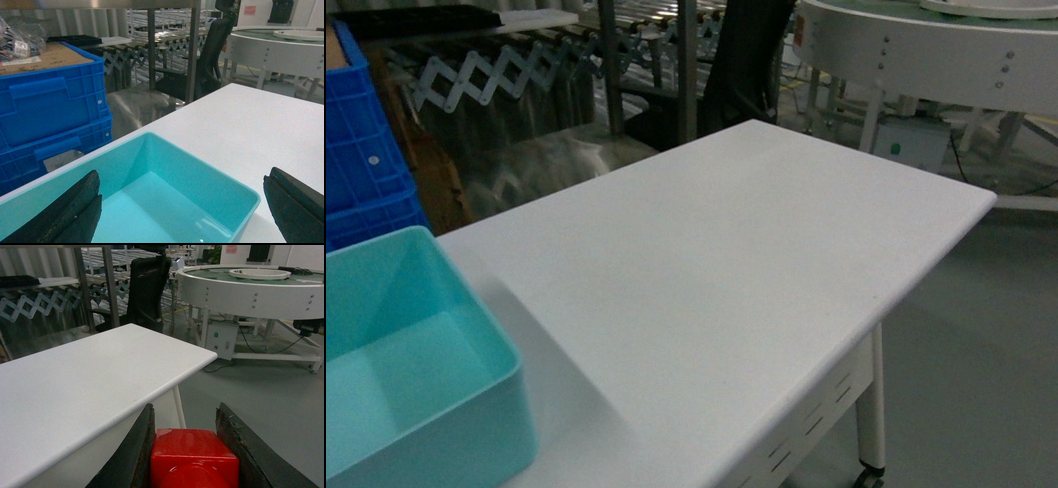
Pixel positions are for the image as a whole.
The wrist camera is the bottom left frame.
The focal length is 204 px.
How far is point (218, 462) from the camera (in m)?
0.073
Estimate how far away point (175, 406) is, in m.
0.865
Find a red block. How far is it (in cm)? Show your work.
Location: (195, 457)
Edges: (151, 458), (237, 458)
Size in pixels = 237 - 151 = 86 px
True size ≈ 3.3 cm
Depth = focal length × true size / size in pixels = 204 × 3.3 / 86 = 7.8 cm
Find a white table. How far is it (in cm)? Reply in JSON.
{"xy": [76, 392], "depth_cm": 54.7}
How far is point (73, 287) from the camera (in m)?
1.745
